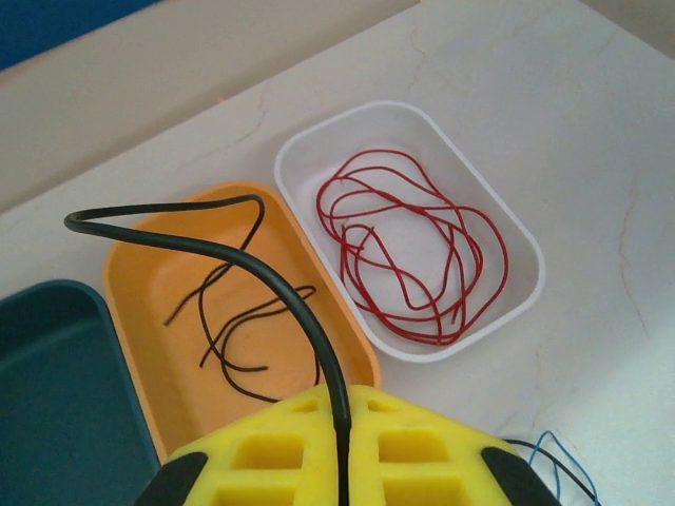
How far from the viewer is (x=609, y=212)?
0.42 metres

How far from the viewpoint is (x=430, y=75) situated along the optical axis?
20.27 inches

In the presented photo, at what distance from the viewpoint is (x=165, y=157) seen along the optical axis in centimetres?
47.0

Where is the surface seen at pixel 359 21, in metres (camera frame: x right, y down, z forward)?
(0.028, -0.312, 0.557)

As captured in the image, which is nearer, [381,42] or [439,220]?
[439,220]

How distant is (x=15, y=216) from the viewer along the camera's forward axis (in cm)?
44.2

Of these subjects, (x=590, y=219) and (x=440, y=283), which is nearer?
(x=440, y=283)

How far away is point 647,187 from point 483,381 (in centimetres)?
28.3

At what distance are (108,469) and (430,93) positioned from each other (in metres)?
0.50

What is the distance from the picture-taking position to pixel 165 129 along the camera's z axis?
495mm

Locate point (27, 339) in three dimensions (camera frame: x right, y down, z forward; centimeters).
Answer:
(-27.8, 7.9, 36.8)

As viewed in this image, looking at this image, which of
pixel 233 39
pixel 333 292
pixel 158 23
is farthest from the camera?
pixel 233 39

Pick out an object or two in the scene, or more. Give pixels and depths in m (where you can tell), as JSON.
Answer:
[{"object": "orange tray", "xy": [132, 284], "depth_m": 0.368}, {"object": "white tray", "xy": [527, 253], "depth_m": 0.343}, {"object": "black cable", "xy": [263, 269]}]

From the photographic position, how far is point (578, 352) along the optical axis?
0.36 m

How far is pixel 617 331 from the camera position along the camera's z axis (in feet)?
1.22

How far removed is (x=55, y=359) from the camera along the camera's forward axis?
1.216ft

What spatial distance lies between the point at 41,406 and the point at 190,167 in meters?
0.27

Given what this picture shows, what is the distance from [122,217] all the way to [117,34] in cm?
17.7
